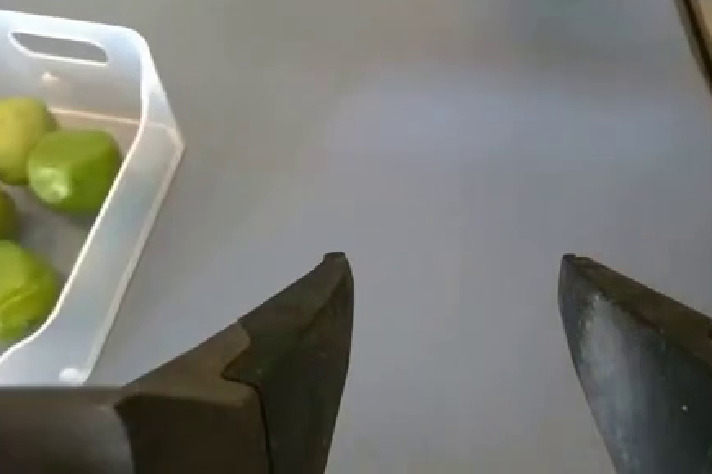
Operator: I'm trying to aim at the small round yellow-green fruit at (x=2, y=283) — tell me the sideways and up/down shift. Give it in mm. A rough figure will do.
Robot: That's 212 mm to the left and 78 mm down.
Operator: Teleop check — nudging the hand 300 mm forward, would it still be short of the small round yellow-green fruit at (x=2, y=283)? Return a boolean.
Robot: false
